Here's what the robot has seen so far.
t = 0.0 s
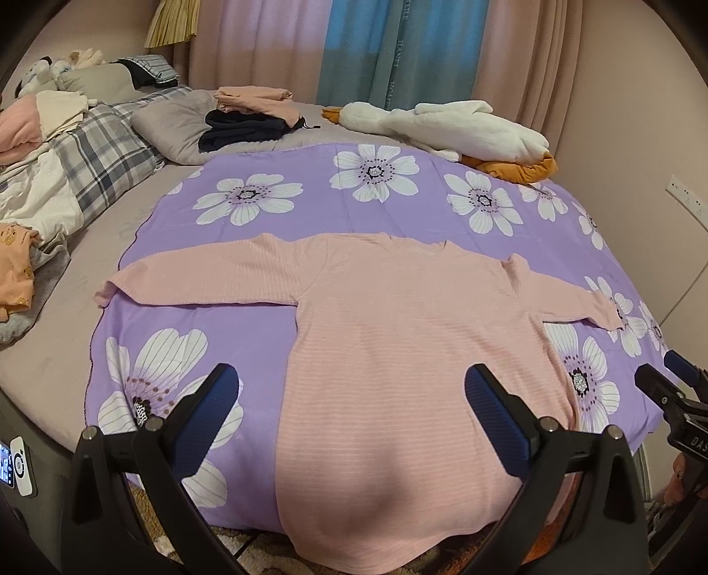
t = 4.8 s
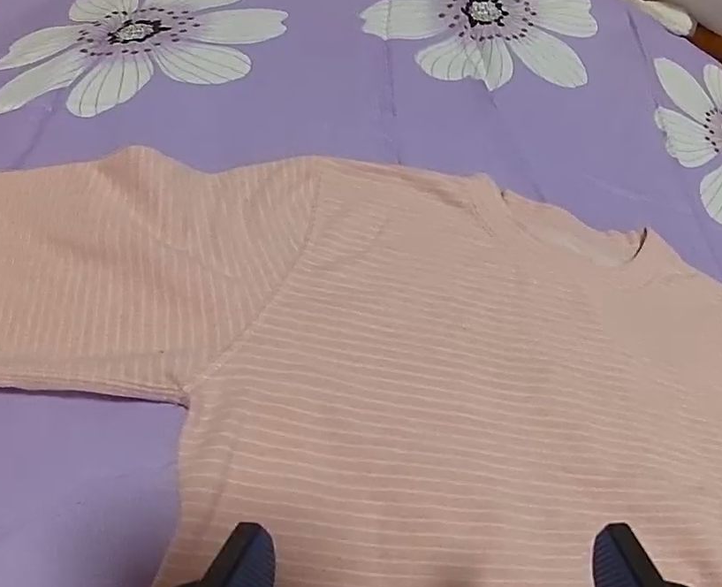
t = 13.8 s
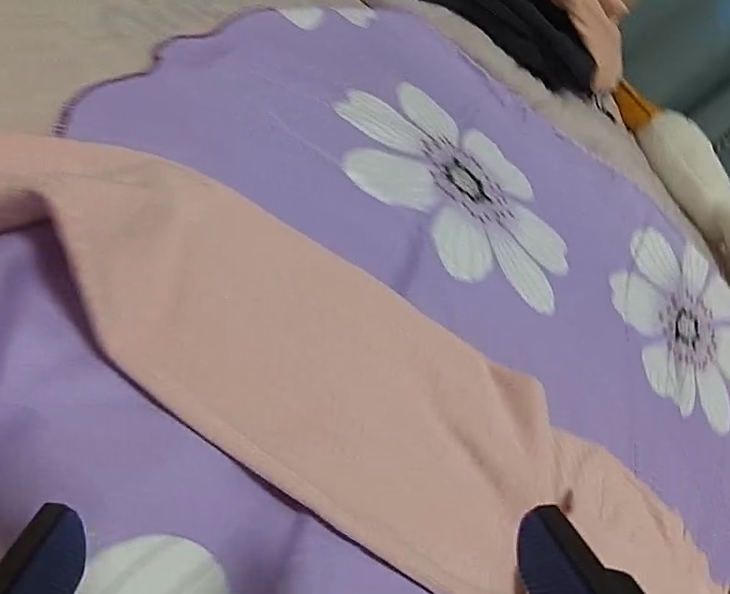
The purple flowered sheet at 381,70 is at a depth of 497 millimetres.
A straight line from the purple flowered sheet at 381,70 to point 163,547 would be 450 millimetres long.
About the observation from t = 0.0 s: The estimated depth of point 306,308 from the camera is 329 millimetres.
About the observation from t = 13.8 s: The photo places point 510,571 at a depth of 238 millimetres.
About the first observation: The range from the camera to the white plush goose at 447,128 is 684 millimetres.
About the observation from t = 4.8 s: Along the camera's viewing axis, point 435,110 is 385 millimetres out.
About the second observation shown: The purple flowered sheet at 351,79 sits 392 millimetres from the camera.
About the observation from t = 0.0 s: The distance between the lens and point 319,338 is 301 millimetres.
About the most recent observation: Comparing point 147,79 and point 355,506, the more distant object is point 147,79.
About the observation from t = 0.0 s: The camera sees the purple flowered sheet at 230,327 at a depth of 295 millimetres.
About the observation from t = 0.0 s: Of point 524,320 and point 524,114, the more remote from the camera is point 524,114.
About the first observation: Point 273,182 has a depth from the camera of 603 millimetres.
